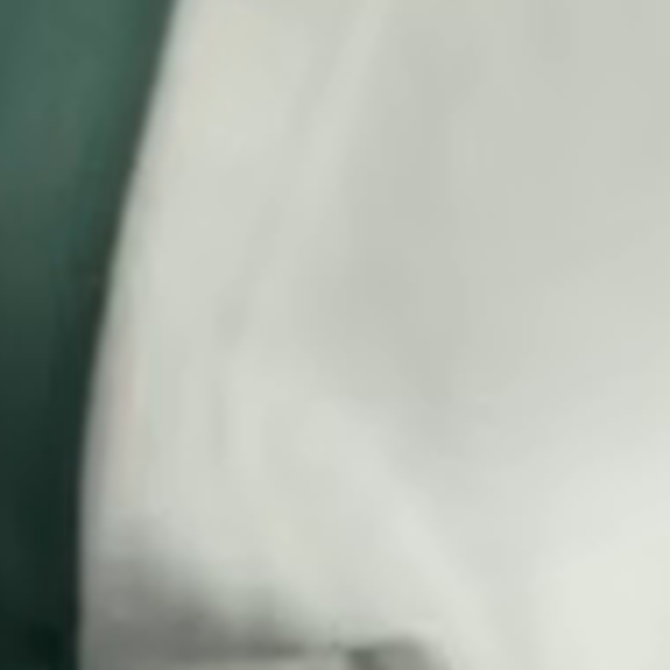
Q1. What distance separates the spot at (x=31, y=659) from the camera? Round it. Tell me briefly.
A1. Approximately 14 cm.

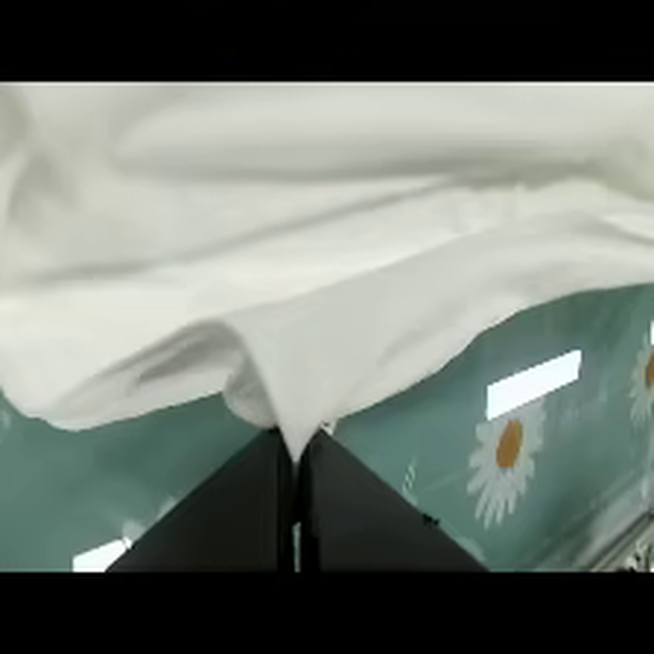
Q2. What distance separates the spot at (x=591, y=532) from the camera? Round it. Tell me briefly.
A2. Approximately 71 cm.

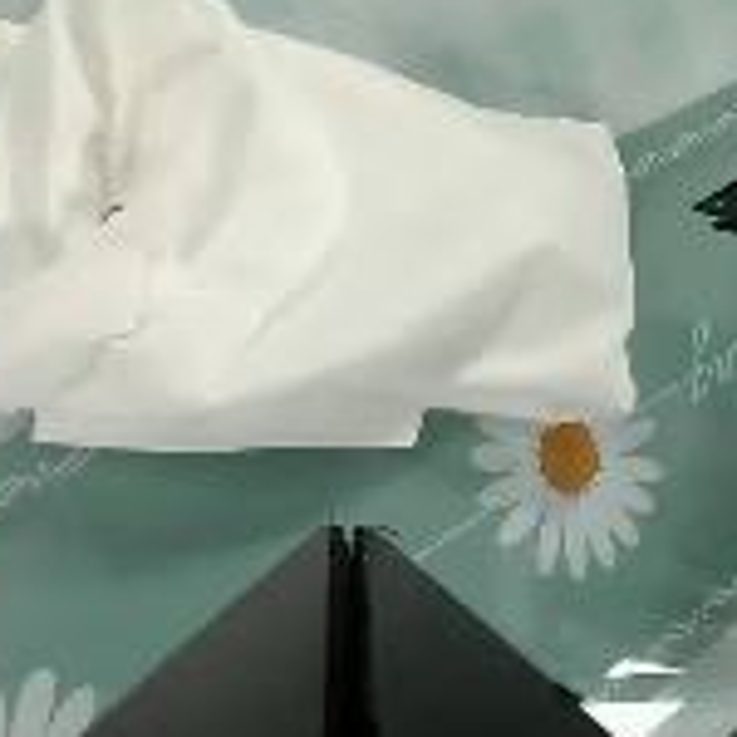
Q3. What distance separates the spot at (x=606, y=542) from the camera? Round it. Tell me briefly.
A3. Approximately 59 cm.

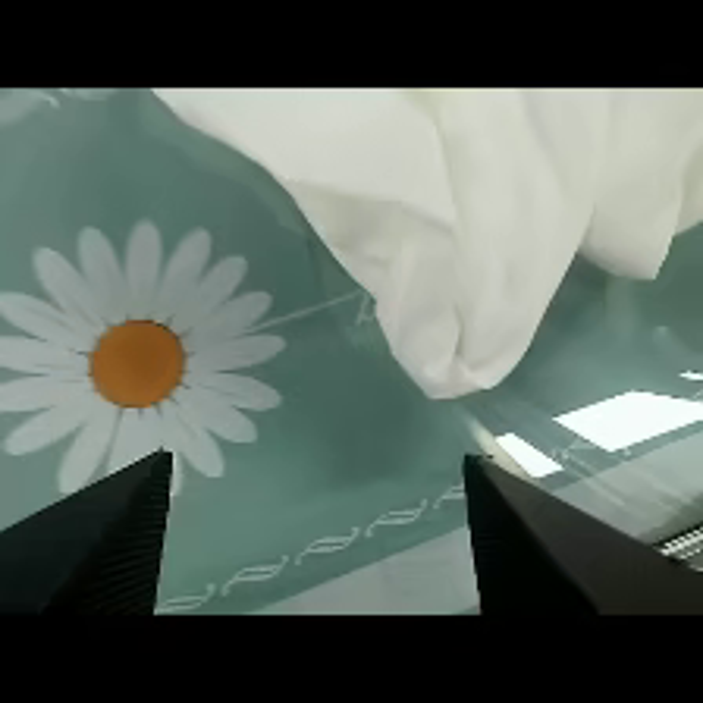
Q4. What distance separates the spot at (x=61, y=378) from the camera? Round it. Tell me briefly.
A4. Approximately 30 cm.

